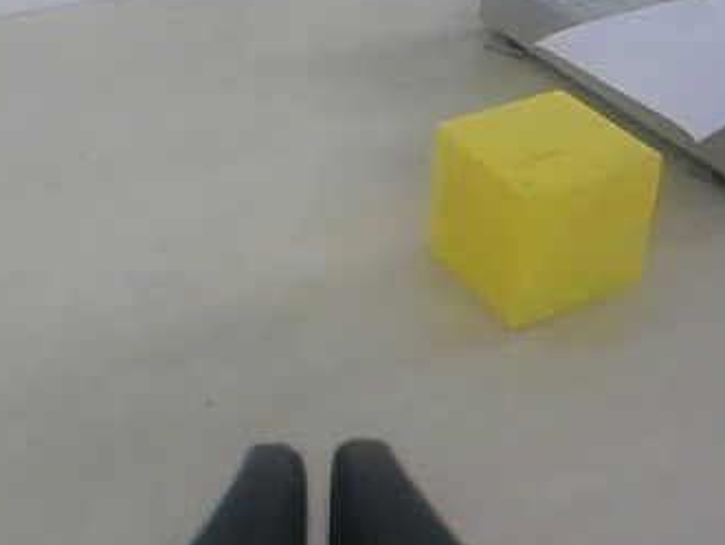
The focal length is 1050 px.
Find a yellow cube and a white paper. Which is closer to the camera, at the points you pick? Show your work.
Yellow cube: pixel (541, 190), depth ≈ 36.9 cm
White paper: pixel (717, 58), depth ≈ 49.8 cm
Depths: 36.9 < 49.8
Answer: yellow cube
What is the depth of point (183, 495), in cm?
34.0
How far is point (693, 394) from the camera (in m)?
0.374
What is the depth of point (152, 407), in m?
0.371
